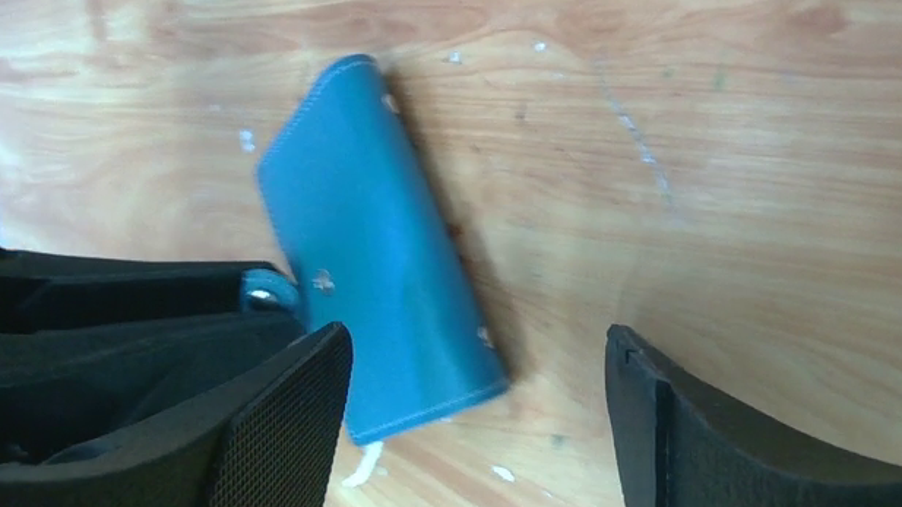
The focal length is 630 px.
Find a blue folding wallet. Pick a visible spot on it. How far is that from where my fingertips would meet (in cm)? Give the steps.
Where the fingertips would meet: pixel (477, 342), depth ~ 14.9 cm
Blue folding wallet: pixel (342, 181), depth ~ 18.4 cm
Ahead = object depth - fingertip depth = 18.4 - 14.9 = 3.5 cm
Right of the fingertips ~ -4.1 cm
Down from the fingertips ~ -4.2 cm
Straight-line distance = sqrt(ahead**2 + right**2 + down**2) = sqrt(3.5**2 + (-4.1)**2 + (-4.2)**2) = 6.8 cm
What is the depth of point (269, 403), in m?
0.097
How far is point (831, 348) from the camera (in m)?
0.121
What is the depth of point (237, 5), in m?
0.243
